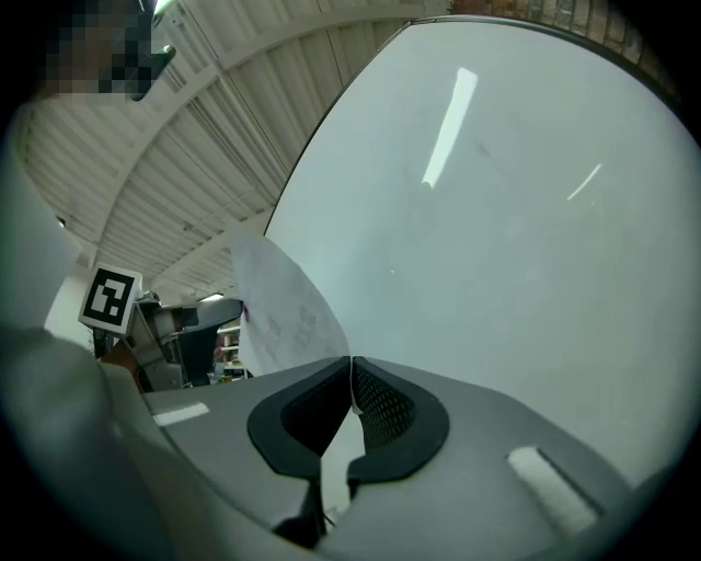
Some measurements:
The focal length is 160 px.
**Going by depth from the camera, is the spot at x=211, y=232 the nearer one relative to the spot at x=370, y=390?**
No.

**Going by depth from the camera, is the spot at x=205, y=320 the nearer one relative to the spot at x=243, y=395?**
No.

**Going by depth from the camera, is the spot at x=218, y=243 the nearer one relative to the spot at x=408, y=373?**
No.

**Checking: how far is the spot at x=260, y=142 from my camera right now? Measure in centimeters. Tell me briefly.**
About 121.4 cm.

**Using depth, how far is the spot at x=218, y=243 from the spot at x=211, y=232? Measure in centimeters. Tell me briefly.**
Estimated: 20.7 cm.

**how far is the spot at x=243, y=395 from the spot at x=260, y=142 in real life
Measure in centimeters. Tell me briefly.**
It's about 196.3 cm.

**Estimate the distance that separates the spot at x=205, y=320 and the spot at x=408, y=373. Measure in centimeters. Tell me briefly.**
They're about 20.8 cm apart.

